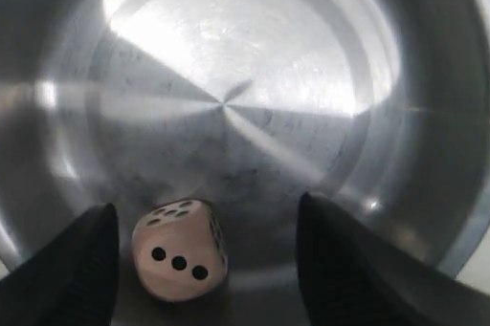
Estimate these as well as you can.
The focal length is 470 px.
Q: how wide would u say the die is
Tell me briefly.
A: 0.034 m, roughly.
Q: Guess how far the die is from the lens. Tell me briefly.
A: It's roughly 0.167 m from the lens.
